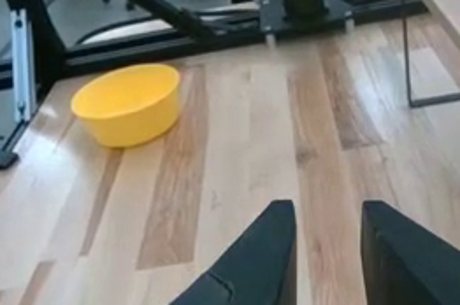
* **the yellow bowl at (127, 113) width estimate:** 0.116 metres.
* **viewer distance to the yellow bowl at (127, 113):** 0.573 metres.
